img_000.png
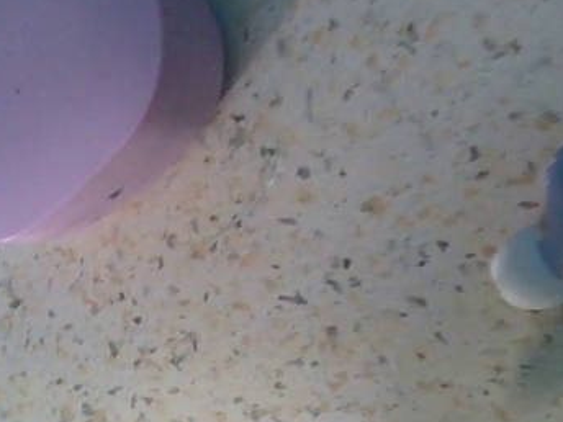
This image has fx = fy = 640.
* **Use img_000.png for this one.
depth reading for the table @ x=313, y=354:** 11 cm
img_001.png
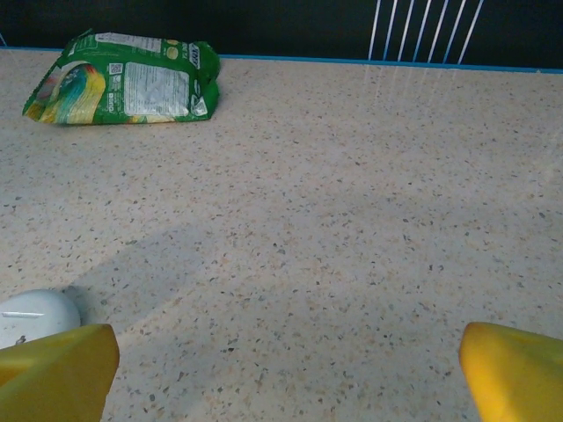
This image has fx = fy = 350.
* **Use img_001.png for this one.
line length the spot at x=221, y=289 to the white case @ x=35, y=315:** 10 cm
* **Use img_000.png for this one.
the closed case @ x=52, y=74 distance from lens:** 10 cm
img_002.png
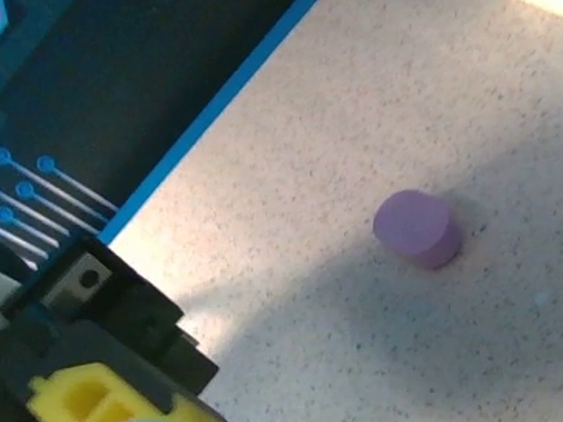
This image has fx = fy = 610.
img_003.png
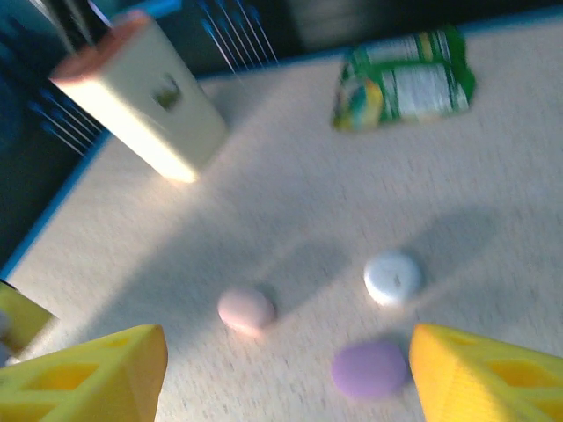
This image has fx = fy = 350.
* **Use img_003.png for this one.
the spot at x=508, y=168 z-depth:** 33 cm
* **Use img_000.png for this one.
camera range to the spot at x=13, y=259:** 14 cm
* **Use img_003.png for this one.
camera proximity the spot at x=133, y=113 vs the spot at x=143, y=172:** the spot at x=133, y=113
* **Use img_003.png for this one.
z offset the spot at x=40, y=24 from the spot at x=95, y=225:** 10 cm
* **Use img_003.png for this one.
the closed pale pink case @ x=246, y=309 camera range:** 34 cm
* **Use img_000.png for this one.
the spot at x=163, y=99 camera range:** 10 cm
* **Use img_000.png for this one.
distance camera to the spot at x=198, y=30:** 10 cm
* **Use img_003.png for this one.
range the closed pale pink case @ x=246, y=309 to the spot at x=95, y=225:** 40 cm
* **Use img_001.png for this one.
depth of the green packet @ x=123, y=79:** 32 cm
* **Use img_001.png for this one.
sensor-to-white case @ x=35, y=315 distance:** 17 cm
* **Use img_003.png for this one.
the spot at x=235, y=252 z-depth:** 43 cm
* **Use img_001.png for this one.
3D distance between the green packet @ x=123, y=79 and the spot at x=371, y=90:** 25 cm
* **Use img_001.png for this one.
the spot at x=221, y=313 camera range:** 20 cm
